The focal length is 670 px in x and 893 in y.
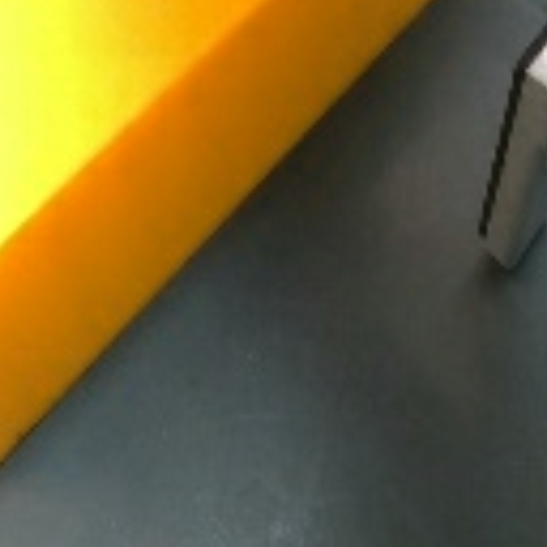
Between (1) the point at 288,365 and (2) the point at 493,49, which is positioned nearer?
(1) the point at 288,365

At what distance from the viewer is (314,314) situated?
0.431ft

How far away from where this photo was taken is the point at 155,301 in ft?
0.442

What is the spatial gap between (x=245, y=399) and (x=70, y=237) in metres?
0.039

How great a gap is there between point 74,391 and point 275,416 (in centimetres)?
3.8

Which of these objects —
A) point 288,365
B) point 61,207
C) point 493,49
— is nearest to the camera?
point 61,207

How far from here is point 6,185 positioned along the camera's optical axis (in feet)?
0.337

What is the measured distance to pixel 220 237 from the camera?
13.9cm

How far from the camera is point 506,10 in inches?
6.23

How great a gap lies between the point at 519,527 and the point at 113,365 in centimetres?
7.7

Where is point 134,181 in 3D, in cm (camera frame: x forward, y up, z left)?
(11.3, 1.2, 2.3)

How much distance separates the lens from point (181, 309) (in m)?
0.134

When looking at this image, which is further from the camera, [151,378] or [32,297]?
[151,378]

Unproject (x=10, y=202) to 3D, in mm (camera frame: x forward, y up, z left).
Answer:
(102, 8, 39)

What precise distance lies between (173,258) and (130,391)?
2.0 centimetres

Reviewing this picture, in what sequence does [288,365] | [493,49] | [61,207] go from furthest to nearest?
[493,49] > [288,365] > [61,207]

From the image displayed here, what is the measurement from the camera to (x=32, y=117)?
0.109 metres

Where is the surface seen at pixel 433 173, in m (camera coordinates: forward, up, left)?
(0.142, 0.016, -0.035)

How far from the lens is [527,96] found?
0.109 m

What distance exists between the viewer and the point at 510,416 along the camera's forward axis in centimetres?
12.1

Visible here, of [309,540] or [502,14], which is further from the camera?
[502,14]

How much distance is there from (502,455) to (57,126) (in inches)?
3.40

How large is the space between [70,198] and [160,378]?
1.39 inches
